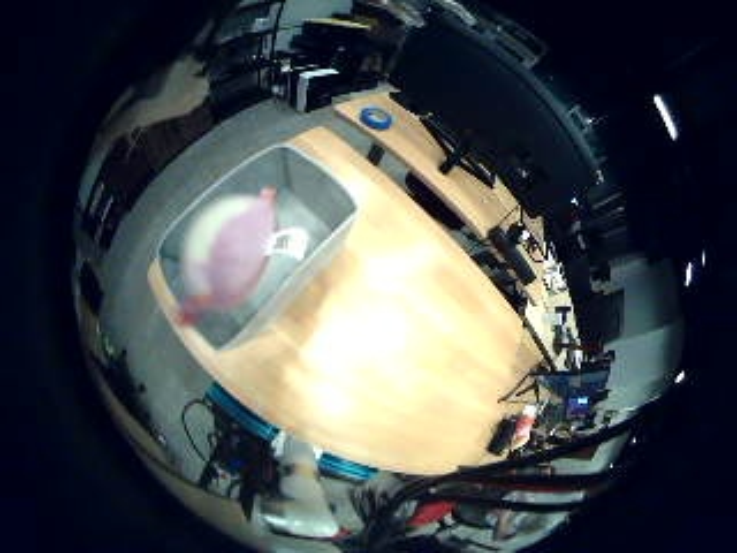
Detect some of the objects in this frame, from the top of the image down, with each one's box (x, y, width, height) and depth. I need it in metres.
blue tape roll: [359, 106, 35, 23]; 0.515 m
wooden desk: [173, 129, 366, 346]; 0.422 m
gray plastic bin: [157, 145, 200, 203]; 0.386 m

